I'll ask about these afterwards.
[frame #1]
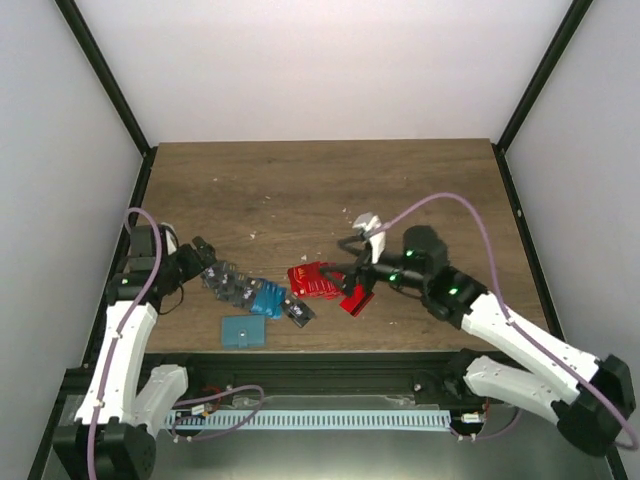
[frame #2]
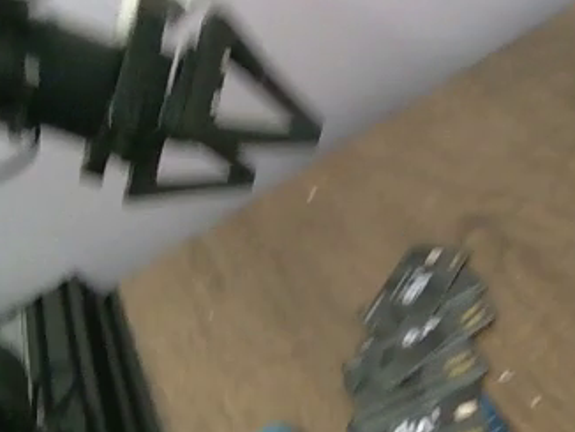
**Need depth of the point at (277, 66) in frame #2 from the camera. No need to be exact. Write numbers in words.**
Seven hundred twenty-four millimetres

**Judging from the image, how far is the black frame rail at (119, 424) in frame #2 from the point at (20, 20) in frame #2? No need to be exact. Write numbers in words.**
Three hundred twenty millimetres

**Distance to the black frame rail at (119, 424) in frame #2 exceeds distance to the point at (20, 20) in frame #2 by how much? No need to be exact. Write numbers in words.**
Two hundred four millimetres

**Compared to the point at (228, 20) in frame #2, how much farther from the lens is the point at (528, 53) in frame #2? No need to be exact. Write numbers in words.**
Three hundred sixty-five millimetres

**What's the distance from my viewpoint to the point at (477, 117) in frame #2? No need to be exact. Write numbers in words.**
Six hundred forty-three millimetres

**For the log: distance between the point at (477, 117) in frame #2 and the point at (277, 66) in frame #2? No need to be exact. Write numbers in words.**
Two hundred thirteen millimetres

